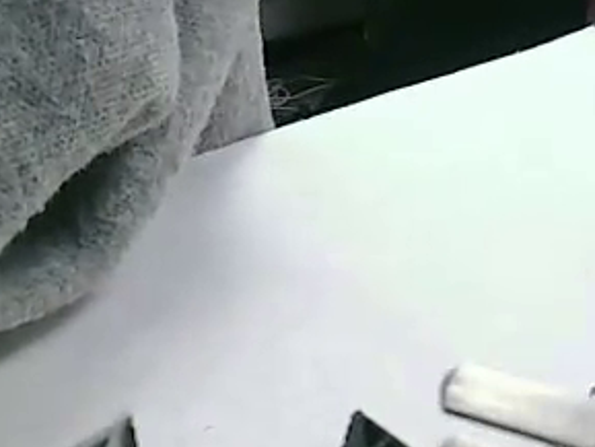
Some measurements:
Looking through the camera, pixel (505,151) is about 44 cm away.
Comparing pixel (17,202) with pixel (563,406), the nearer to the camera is pixel (563,406).
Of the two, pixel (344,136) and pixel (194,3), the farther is pixel (344,136).
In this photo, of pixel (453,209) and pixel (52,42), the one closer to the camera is pixel (52,42).
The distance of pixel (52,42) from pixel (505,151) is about 23 cm.
